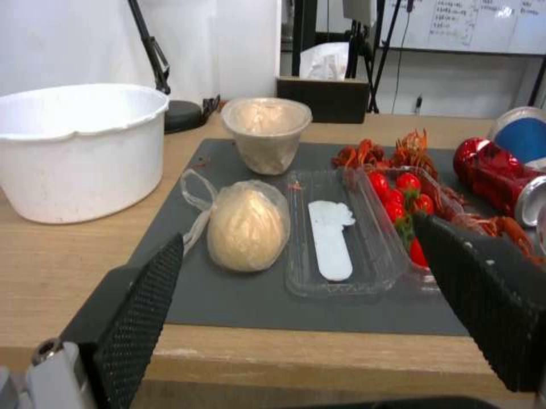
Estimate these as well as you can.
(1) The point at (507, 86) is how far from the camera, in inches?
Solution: The depth is 105.7 inches.
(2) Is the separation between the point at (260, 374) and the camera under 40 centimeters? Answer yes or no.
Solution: Yes
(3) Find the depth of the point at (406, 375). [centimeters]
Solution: The point at (406, 375) sits about 21.1 centimeters away.
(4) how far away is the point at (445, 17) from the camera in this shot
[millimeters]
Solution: Its depth is about 2248 millimeters.
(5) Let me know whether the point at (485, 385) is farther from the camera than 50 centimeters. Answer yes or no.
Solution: No
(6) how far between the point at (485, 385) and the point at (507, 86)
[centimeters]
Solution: Somewhere around 344.1 centimeters.
